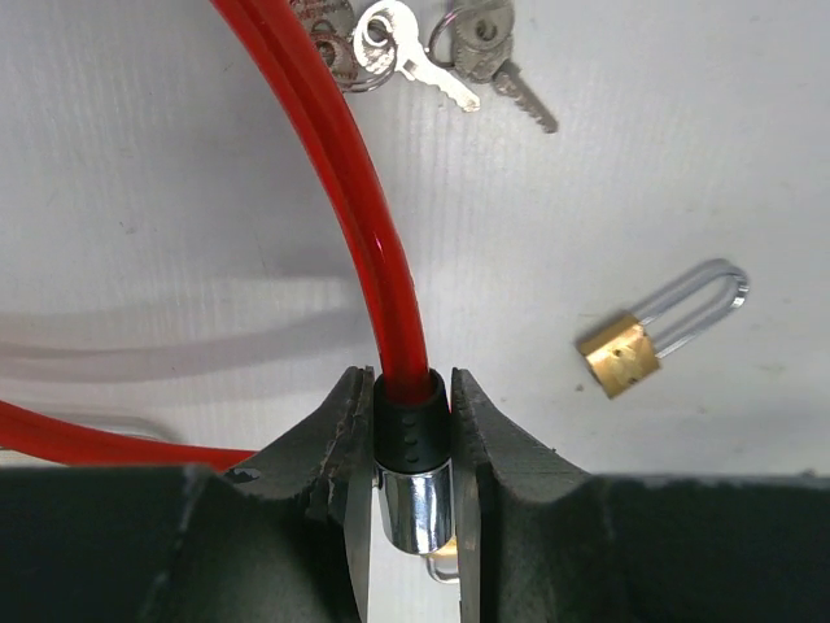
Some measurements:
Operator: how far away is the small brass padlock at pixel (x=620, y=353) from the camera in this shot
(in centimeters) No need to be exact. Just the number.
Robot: 21
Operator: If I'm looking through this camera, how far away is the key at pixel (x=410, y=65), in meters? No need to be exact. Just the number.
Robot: 0.15
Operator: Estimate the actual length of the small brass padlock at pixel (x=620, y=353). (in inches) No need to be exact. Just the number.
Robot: 3
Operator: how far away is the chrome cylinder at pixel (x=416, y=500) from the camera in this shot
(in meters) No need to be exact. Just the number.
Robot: 0.14
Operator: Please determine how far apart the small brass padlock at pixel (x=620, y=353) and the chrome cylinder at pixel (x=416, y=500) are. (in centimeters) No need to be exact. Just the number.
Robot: 11
